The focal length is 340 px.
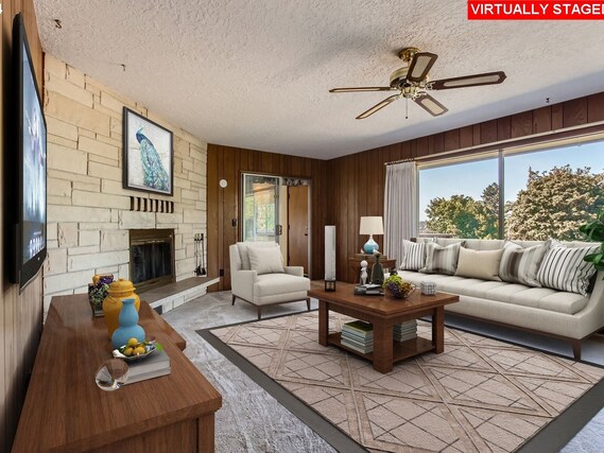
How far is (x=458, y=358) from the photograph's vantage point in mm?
2730

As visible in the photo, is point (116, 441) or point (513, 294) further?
point (513, 294)

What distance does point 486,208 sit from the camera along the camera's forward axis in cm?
461

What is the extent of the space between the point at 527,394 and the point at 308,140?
4201 mm

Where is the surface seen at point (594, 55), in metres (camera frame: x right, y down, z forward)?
(2.28, -1.33, 2.72)

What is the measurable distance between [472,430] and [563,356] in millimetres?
1557

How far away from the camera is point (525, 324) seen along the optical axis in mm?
3052

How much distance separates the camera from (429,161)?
5.20 m

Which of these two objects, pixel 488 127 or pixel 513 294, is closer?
pixel 513 294

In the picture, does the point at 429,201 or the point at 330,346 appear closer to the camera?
the point at 330,346

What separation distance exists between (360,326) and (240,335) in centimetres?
117

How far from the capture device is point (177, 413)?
0.88 meters

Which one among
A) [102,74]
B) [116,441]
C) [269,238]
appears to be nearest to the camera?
[116,441]

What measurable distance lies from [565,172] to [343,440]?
3964 millimetres

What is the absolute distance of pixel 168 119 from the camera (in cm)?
421

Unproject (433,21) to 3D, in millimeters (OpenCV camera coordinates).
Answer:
(853, -1332, 2239)

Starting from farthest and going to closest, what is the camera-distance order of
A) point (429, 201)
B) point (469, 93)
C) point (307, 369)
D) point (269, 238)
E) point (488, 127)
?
point (269, 238), point (429, 201), point (488, 127), point (469, 93), point (307, 369)

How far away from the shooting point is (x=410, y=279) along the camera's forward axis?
411cm

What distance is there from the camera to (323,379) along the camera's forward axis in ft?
7.71

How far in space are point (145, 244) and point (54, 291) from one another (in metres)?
1.23

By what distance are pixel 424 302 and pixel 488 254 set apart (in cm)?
169

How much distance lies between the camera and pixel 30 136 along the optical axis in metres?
1.18

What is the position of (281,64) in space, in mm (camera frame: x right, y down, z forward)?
(-166, -1325, 2779)
